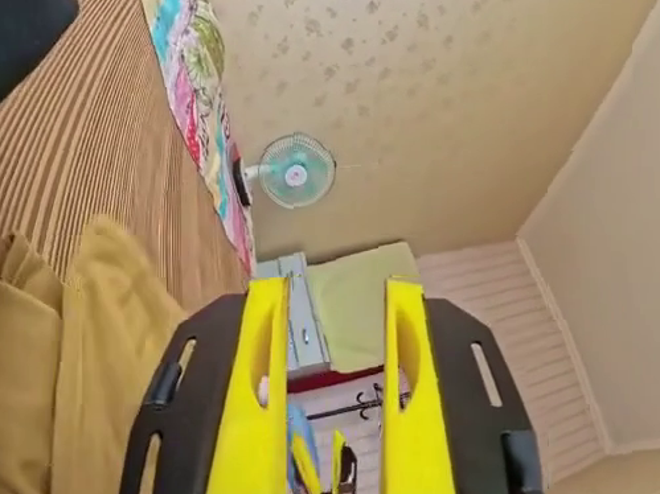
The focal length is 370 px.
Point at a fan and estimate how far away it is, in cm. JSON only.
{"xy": [294, 169], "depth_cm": 176.1}
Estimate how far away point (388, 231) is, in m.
2.990
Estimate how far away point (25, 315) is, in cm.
15.8
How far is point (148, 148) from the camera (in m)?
0.569
